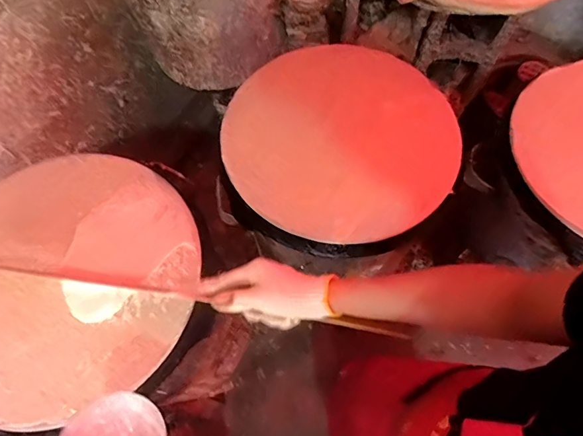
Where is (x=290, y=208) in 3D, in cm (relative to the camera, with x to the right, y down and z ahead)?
(0.0, -1.4, 59.8)

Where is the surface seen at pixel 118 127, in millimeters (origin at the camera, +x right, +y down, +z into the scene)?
(-540, -283, 1310)

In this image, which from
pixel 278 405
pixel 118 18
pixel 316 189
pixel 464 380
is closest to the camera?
pixel 464 380

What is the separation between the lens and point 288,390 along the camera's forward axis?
1.241m

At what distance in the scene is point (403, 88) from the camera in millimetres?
682

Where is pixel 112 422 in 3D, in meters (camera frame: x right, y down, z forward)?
(-0.180, 0.207, 0.416)

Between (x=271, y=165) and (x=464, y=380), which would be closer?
(x=464, y=380)

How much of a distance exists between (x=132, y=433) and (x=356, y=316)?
0.867ft

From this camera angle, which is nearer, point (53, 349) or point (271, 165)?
point (53, 349)

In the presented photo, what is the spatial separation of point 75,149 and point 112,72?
24.2 cm

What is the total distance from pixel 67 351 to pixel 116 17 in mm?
915

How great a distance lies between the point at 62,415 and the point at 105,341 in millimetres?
94

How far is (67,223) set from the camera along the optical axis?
595 millimetres

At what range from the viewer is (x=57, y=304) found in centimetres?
54.1

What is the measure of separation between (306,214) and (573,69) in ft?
1.765

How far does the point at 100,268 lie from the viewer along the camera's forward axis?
558 millimetres

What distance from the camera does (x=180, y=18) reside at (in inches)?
35.13

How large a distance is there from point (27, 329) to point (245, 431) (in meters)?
0.857

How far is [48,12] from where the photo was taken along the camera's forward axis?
939 mm

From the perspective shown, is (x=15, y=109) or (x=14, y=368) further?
(x=15, y=109)

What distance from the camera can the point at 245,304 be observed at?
469mm

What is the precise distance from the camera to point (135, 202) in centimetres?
60.2

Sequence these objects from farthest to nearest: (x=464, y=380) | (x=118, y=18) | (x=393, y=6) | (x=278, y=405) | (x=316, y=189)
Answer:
(x=278, y=405) > (x=118, y=18) > (x=393, y=6) > (x=316, y=189) > (x=464, y=380)
